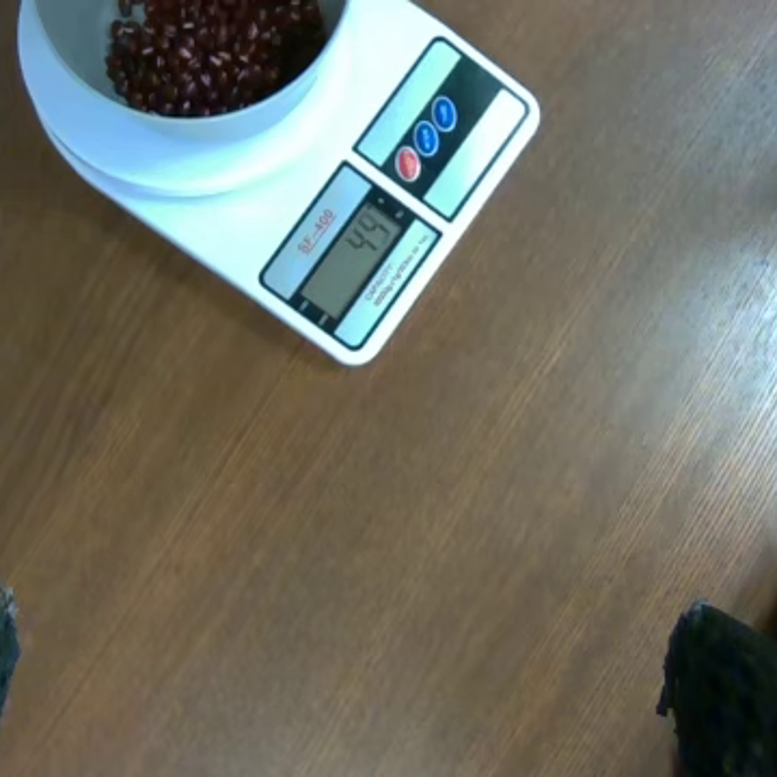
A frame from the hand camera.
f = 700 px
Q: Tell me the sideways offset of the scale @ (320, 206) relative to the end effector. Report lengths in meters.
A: left: 0.015m
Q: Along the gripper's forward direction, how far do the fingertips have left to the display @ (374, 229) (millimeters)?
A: around 245mm
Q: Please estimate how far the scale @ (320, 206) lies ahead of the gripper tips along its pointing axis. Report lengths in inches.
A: around 9.7in
